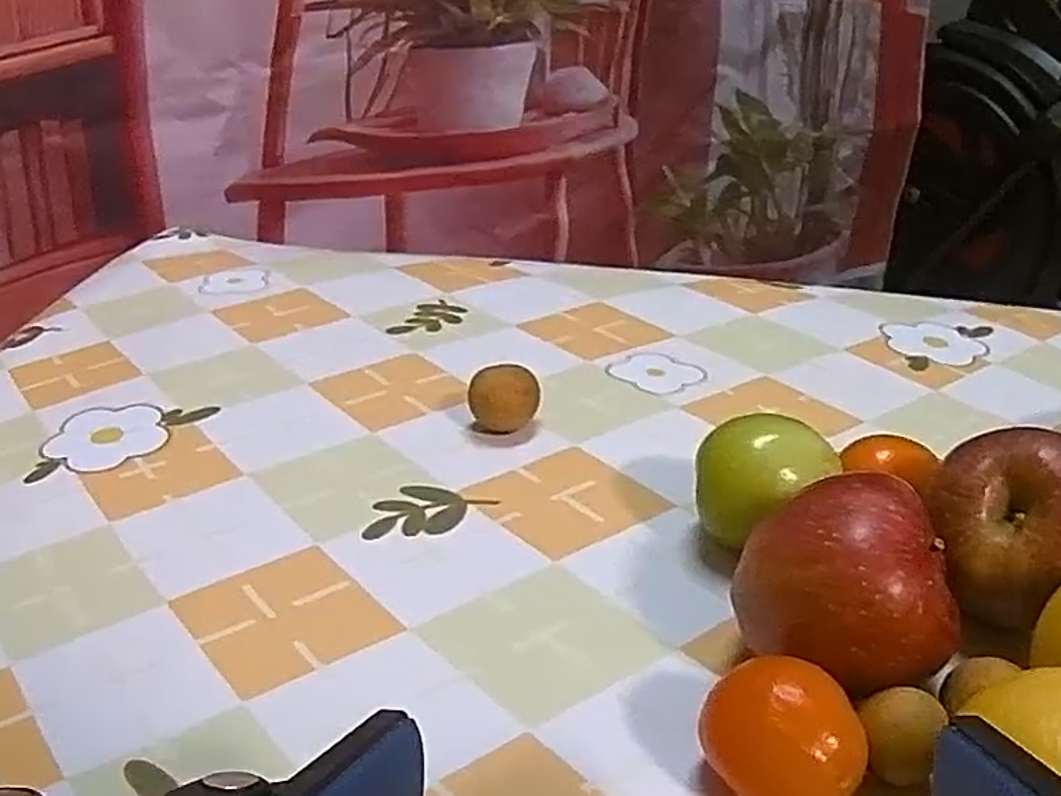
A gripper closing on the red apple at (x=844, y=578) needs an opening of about 5.7 centimetres.
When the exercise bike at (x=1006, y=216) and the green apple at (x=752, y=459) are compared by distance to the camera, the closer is the green apple.
